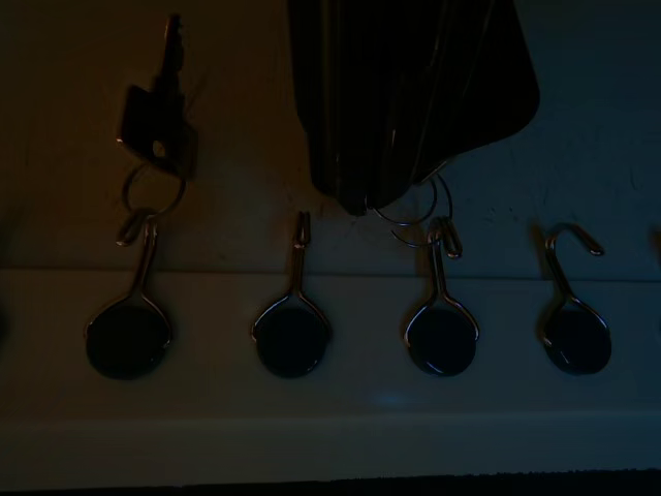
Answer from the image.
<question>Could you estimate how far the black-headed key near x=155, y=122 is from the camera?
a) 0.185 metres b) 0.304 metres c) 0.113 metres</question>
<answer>c</answer>
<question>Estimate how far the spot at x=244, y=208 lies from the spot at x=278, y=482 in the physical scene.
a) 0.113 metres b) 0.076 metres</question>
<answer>b</answer>
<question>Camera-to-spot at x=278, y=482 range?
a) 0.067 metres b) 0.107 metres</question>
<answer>b</answer>
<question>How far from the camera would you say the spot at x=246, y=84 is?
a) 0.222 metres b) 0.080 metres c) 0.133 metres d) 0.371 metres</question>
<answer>c</answer>
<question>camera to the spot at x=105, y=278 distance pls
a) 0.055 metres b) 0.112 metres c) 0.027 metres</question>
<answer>b</answer>
